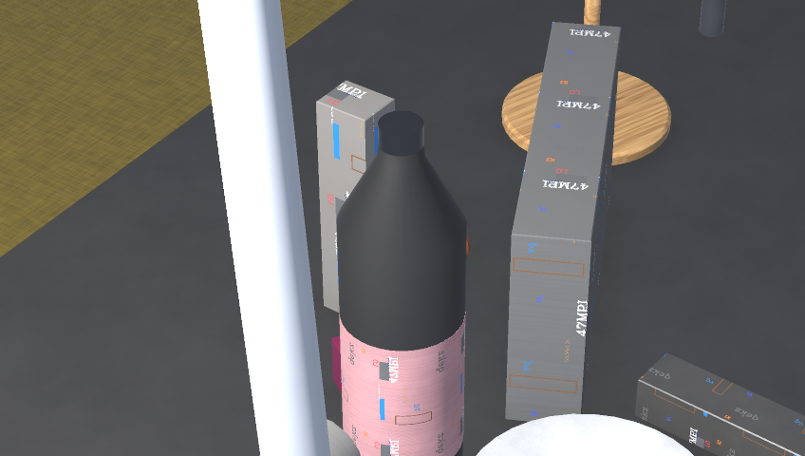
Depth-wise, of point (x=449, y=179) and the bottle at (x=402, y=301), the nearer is the bottle at (x=402, y=301).
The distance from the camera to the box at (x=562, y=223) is 1.42 meters.
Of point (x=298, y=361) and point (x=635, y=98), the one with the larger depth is point (x=635, y=98).
